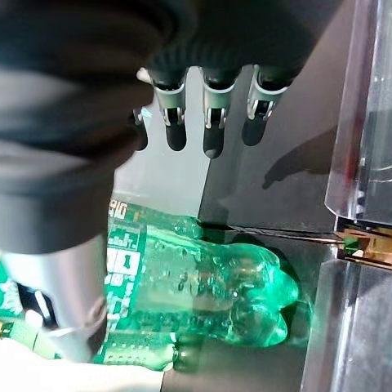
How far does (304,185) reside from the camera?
167 millimetres

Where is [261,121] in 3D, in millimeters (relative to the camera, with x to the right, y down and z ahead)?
(36, -41, 148)

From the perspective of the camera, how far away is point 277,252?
17.9 centimetres

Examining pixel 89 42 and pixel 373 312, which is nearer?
pixel 89 42

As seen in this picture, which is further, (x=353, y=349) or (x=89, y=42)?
(x=353, y=349)

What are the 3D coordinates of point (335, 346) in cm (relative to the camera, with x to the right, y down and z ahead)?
(7.0, 7.6, 13.4)

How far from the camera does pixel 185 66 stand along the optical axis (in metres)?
0.084

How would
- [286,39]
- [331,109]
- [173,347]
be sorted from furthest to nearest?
[173,347] → [331,109] → [286,39]

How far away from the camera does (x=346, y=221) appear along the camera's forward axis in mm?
138

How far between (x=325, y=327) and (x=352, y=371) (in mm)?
22

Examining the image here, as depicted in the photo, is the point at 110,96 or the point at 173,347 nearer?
the point at 110,96

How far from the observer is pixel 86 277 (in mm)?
64

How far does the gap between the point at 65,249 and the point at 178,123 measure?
0.118 meters

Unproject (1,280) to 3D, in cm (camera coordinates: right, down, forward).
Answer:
(-7.8, 3.4, 9.7)

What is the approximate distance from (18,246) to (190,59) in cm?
6.9

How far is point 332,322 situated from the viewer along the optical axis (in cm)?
13.6

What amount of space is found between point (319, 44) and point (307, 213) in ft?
0.384

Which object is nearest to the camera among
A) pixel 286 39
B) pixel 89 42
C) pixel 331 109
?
pixel 89 42

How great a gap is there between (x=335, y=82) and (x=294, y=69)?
0.080 m

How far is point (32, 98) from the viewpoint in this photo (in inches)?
1.56

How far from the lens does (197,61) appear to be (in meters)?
0.082

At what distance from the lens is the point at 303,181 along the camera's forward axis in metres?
0.169
